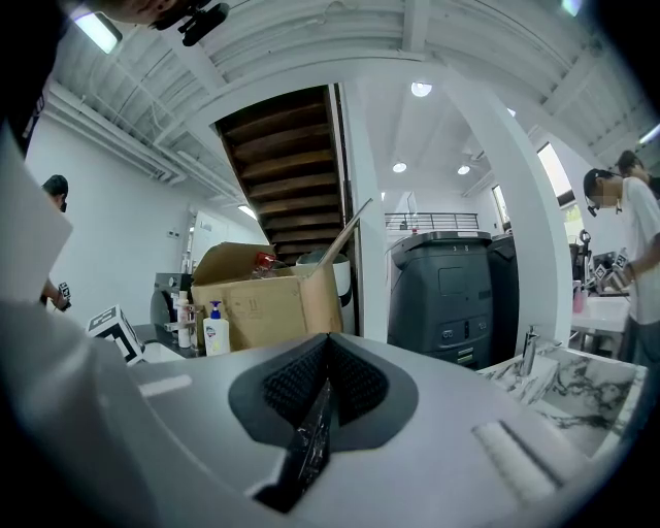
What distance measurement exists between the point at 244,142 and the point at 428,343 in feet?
7.93

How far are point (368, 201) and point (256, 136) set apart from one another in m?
1.82

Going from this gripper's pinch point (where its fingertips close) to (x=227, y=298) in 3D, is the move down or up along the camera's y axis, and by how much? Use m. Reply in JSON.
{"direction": "down", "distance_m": 0.074}

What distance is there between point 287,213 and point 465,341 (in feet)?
7.57

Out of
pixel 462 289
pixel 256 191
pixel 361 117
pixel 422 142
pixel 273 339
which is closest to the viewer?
pixel 273 339

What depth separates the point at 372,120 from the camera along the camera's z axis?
10.648ft

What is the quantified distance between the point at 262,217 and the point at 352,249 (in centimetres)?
144.5

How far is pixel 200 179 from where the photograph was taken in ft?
6.01

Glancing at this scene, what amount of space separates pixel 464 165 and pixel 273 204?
254.13 inches

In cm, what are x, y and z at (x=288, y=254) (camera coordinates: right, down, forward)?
(-74.5, -9.0, 266.5)

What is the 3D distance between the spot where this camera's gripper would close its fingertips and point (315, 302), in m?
0.35

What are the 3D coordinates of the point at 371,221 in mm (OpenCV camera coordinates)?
(177, -165, 652)

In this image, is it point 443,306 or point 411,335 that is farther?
point 411,335

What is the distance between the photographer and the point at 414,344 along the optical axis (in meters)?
0.67

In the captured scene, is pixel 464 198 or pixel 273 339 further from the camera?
pixel 464 198

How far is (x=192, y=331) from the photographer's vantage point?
417mm

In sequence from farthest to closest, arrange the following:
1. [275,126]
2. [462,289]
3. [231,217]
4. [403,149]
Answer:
[403,149] → [231,217] → [275,126] → [462,289]

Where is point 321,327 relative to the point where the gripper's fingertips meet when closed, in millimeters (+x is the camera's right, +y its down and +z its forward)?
(-23, 162, 360)

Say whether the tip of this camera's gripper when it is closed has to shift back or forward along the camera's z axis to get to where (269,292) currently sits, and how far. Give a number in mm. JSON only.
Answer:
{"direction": "forward", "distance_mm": 304}

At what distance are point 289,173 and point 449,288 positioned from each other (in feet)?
6.24

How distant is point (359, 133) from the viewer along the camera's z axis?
2.385 feet

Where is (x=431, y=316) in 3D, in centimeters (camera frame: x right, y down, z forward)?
(47.0, 26.5, 63.1)

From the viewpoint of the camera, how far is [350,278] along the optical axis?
1.46m

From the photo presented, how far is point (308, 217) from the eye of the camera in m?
2.16

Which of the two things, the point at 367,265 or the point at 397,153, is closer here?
the point at 367,265

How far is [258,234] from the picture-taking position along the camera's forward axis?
395.5 cm

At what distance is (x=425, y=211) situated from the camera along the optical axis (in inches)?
205.52
